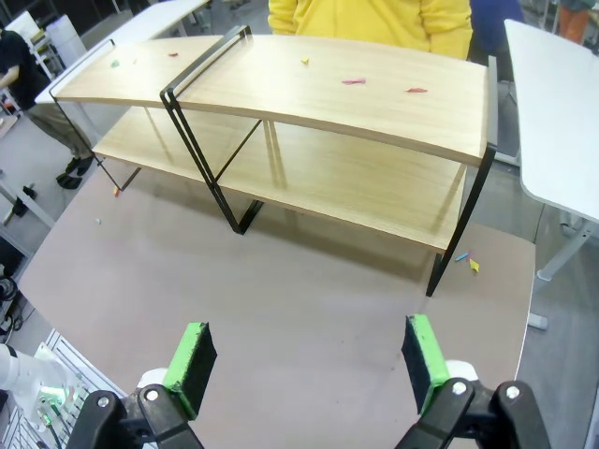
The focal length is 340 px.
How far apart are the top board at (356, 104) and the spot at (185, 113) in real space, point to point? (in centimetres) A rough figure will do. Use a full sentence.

The direct distance between the top board at (356, 104) and the spot at (185, 113) works out to 47 centimetres.

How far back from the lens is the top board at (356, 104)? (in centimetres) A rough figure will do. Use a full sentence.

In camera coordinates, the top board at (356, 104) has a depth of 35 centimetres.

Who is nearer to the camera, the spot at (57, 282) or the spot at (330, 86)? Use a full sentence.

Comparing the spot at (57, 282) and the spot at (330, 86), the smaller distance from the camera belongs to the spot at (330, 86).

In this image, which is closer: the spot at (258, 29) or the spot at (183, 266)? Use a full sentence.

Looking at the spot at (258, 29) and the spot at (183, 266), what sits nearer the lens is the spot at (183, 266).

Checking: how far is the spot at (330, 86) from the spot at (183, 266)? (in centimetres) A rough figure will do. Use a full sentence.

From the spot at (330, 86) to the spot at (183, 266) it is 47 centimetres.

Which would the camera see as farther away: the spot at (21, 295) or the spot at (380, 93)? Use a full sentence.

Ranking the spot at (21, 295) and the spot at (380, 93) by depth, the farther comes out as the spot at (21, 295).

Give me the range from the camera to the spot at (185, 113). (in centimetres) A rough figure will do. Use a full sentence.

The distance from the camera to the spot at (185, 113) is 69 centimetres.

